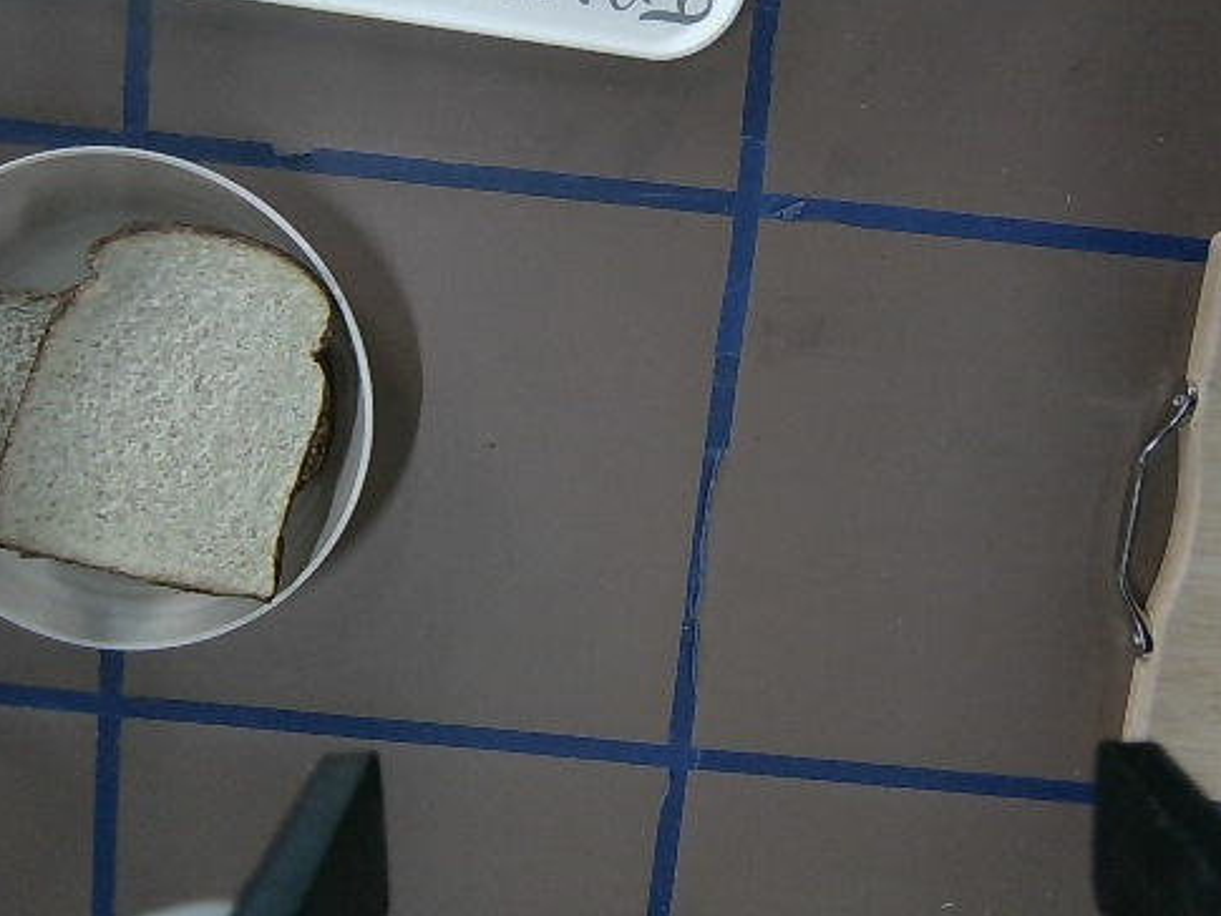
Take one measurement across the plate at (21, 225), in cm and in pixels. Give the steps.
Real span ≈ 19.7 cm
Edge pixels: (42, 154), (197, 641)
Apparent span = sqrt((197 - 42)^2 + (641 - 154)^2) = 511 px
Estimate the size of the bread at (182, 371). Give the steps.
Real span ≈ 13.0 cm
Edge pixels: (123, 571), (224, 234)
Apparent span = sqrt((224 - 123)^2 + (571 - 234)^2) = 352 px
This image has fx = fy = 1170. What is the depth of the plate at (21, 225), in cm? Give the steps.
Depth = focal length * real span / apparent span = 1170 * 19.7 / 511 = 45.1 cm
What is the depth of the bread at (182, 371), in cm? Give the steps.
Depth = focal length * real span / apparent span = 1170 * 13.0 / 352 = 43.2 cm
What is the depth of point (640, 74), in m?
0.459
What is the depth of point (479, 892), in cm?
51.1
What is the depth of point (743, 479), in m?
0.484
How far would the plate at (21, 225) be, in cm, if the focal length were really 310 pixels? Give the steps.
Depth = focal length * real span / apparent span = 310 * 19.7 / 511 = 12.0 cm
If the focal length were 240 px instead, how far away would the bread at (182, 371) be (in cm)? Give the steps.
Depth = focal length * real span / apparent span = 240 * 13.0 / 352 = 8.9 cm
